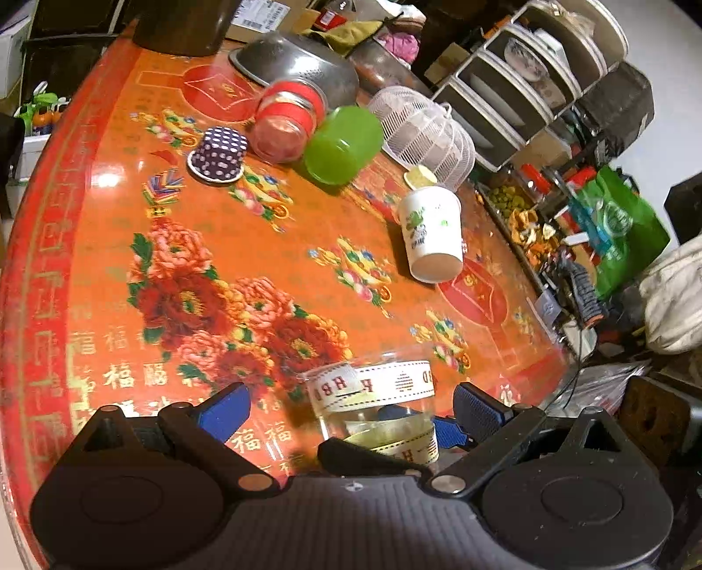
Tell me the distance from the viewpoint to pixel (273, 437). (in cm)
17.0
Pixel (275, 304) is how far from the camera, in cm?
21.6
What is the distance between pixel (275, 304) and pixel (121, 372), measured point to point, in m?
0.111
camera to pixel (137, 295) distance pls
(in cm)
16.1
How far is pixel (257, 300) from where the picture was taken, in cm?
21.0
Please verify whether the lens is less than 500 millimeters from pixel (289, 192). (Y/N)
Y
